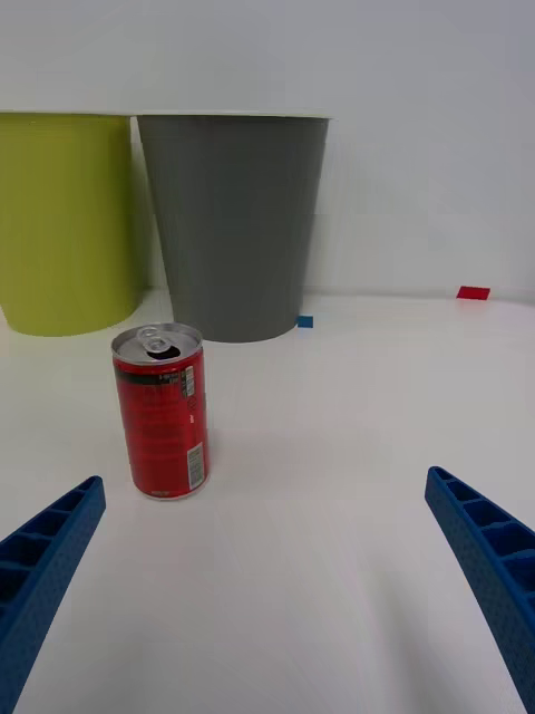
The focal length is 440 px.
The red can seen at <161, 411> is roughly 2 inches across.
